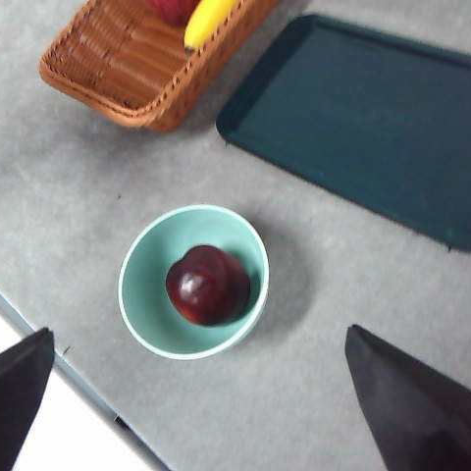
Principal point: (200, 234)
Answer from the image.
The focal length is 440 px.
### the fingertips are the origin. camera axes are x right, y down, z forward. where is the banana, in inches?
0.2, -9.4, 12.4

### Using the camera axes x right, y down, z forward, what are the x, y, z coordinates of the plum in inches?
0.1, 1.4, 12.6

